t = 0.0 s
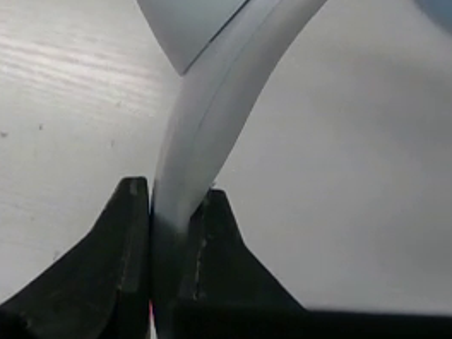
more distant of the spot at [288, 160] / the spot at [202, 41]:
the spot at [288, 160]
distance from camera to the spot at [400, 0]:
479 millimetres
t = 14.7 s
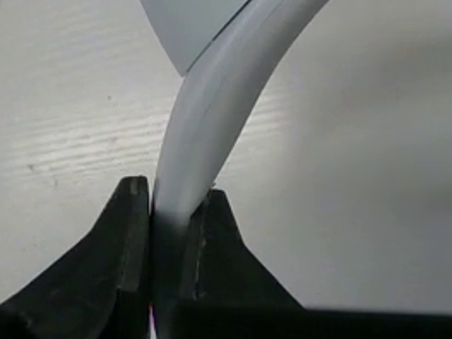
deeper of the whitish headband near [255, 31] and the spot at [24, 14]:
the spot at [24, 14]
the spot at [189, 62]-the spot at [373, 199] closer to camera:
the spot at [189, 62]
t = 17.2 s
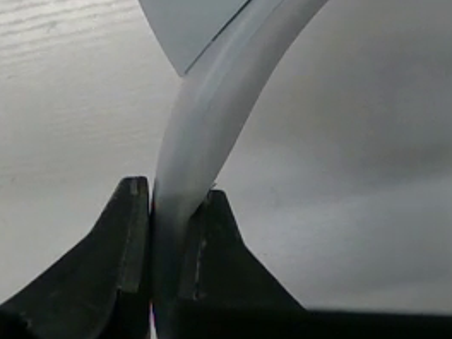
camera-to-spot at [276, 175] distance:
306 millimetres
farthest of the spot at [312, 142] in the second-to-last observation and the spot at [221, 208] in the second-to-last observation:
the spot at [312, 142] in the second-to-last observation
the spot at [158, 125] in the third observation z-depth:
303 millimetres
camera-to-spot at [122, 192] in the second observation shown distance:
133 millimetres
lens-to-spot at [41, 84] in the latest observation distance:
301 millimetres
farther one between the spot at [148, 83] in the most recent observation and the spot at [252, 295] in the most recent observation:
the spot at [148, 83] in the most recent observation
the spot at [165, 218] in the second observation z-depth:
126 millimetres
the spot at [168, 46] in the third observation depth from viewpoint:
128 millimetres
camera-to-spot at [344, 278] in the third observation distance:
317 millimetres
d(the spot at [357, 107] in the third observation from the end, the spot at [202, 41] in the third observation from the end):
376 millimetres
